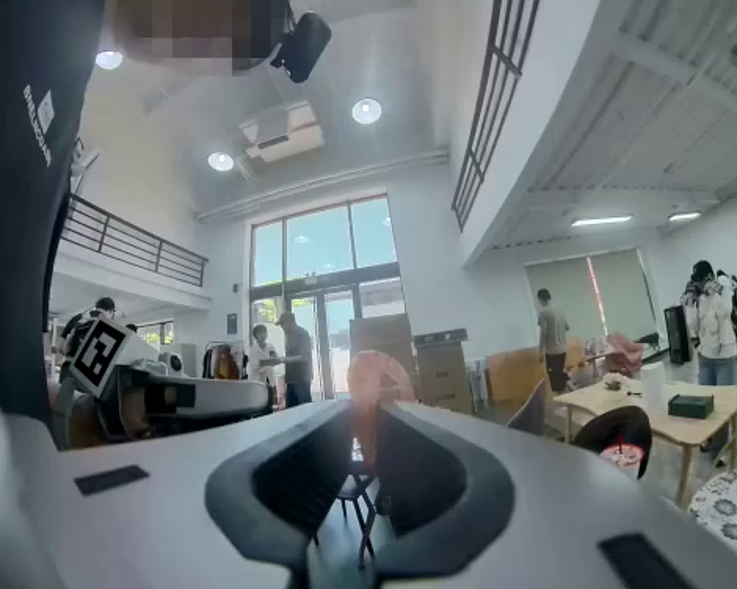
ok so the point at column 559, row 133 and the point at column 239, row 354, which one is further away from the camera in this shot
Answer in a sentence.
It's the point at column 239, row 354.
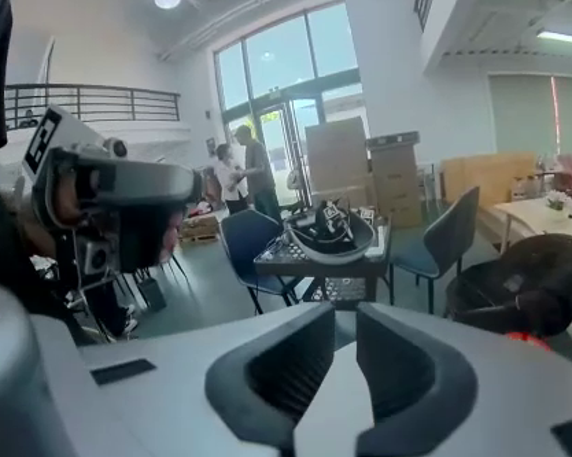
ok so the point at column 486, row 206 and the point at column 316, row 122, which one is further away from the camera in this shot
Answer in a sentence.
It's the point at column 316, row 122.
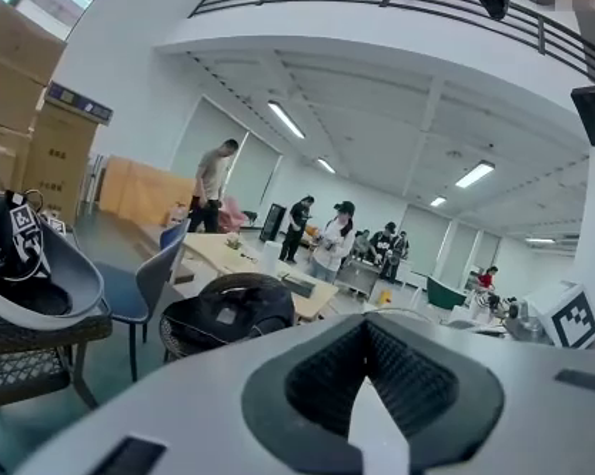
ok so the point at column 463, row 116 and the point at column 196, row 131, which one is further away from the camera in this shot
Answer in a sentence.
It's the point at column 196, row 131.
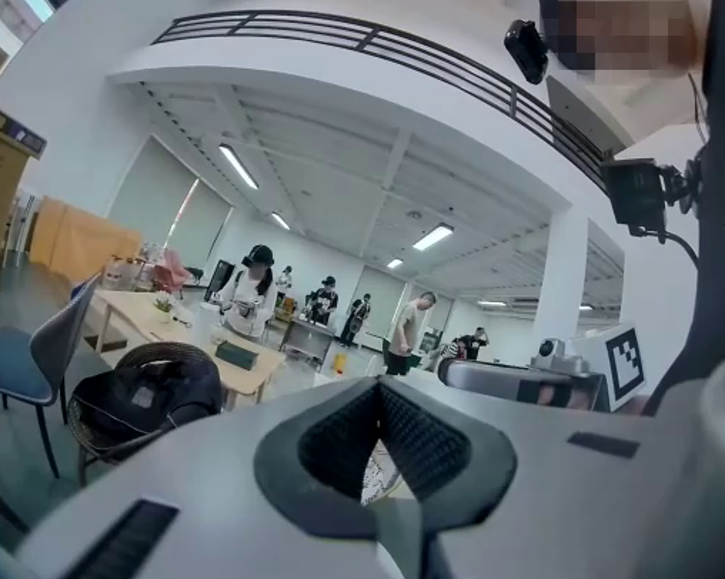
ok so the point at column 314, row 254 and the point at column 251, row 377, which one is further away from the camera in this shot
Answer in a sentence.
It's the point at column 314, row 254.
